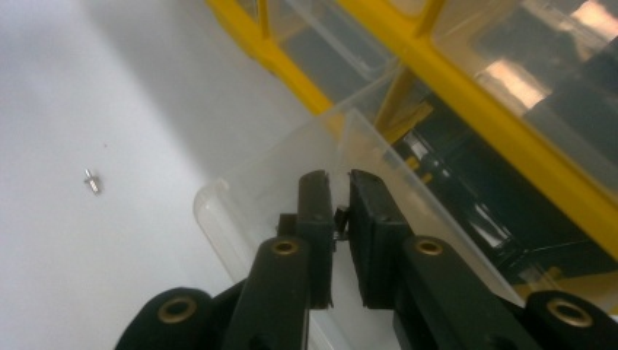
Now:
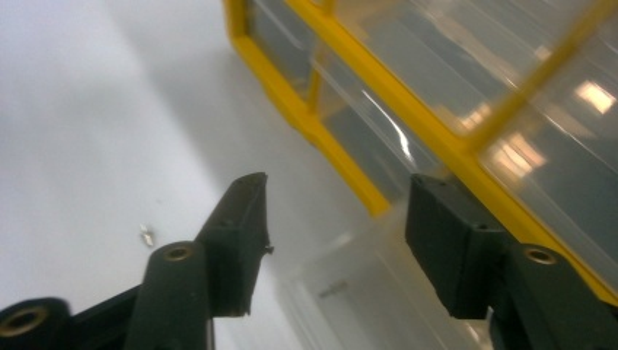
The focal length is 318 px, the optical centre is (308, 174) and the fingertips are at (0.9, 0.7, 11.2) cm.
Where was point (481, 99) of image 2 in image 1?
out of view
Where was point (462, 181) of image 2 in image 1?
[417, 72]
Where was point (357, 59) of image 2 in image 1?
out of view
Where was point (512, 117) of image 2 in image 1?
out of view
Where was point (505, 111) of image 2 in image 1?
out of view
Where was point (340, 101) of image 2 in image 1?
[298, 20]
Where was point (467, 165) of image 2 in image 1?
[420, 51]
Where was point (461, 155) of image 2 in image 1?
[413, 39]
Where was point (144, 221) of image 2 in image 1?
[89, 167]
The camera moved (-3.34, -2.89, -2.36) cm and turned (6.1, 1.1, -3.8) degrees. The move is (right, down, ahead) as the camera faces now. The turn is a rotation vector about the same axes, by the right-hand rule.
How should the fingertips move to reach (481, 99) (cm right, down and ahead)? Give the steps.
Same point in image 1: out of view, so can't triangulate
Estimated depth ≈ 14.9 cm
Right of the camera = (x − centre x) × depth ÷ focal length = (481 − 308) × 14.9 ÷ 318 = 8.1 cm
Down from the camera = (y − centre y) × depth ÷ focal length = (99 − 174) × 14.9 ÷ 318 = -3.5 cm
From the fingertips = (right, down, depth) − fingertips = (8.1, -3.5, 14.9) − (0.9, 0.7, 11.2) = (7.2, -4.2, 3.7) cm
Would the fingertips close on that exact spot? no
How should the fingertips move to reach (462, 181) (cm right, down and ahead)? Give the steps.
Same point in image 1: (417, 72)
Lens distortion: small
With the camera's turn undone = (417, 72) rotated by (-6.1, -1.1, 3.8) degrees = (413, 116)
Disparity in y = 116 − 181 = -65 px
Pixels from centre = 116 − 174 = -58 px
Depth = (focal length × move down − pixels from centre × move ahead) ÷ disparity = (318 × (-2.89) − (-58) × (-2.36)) ÷ (-65) = (-919.02 − 136.88) ÷ (-65) = -1055.9 ÷ (-65) = 16.2 cm
Right of the camera = (x − centre x) × depth ÷ focal length = (462 − 308) × 16.2 ÷ 318 = 7.8 cm
Down from the camera = (y − centre y) × depth ÷ focal length = (181 − 174) × 16.2 ÷ 318 = 0.4 cm
From the fingertips = (right, down, depth) − fingertips = (7.8, 0.4, 16.2) − (0.9, 0.7, 11.2) = (6.9, -0.3, 5.0) cm
Would the fingertips close on that exact spot? no
